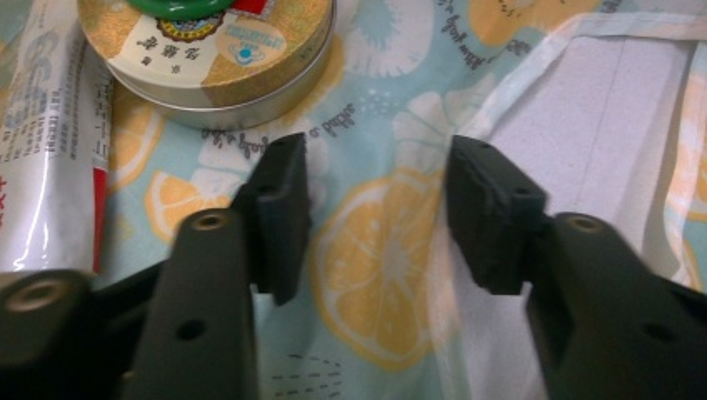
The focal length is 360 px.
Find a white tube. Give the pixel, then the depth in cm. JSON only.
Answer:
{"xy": [50, 142], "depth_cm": 8.9}

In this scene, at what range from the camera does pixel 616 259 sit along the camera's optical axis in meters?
0.064

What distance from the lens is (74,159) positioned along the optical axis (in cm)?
9.2

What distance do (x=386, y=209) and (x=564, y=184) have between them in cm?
5.6

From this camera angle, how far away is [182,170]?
109 millimetres

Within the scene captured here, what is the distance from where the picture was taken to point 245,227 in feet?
0.244

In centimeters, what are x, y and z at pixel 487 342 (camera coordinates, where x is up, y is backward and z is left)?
(-3.8, -9.6, -3.6)

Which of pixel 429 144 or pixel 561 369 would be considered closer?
pixel 561 369

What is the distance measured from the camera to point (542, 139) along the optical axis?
0.115 metres

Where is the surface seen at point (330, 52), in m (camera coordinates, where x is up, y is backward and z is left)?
(0.050, -0.122, 0.008)

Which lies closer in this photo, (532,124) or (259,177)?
(259,177)

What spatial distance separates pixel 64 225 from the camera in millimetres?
86

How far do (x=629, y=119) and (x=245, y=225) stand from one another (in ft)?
0.415

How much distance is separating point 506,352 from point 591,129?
0.077 metres

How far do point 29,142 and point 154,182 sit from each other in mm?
29

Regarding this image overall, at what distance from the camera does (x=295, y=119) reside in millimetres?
114

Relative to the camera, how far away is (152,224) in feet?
0.338

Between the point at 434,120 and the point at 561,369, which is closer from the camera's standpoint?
the point at 561,369

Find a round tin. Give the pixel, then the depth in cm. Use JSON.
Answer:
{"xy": [212, 54], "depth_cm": 9.5}
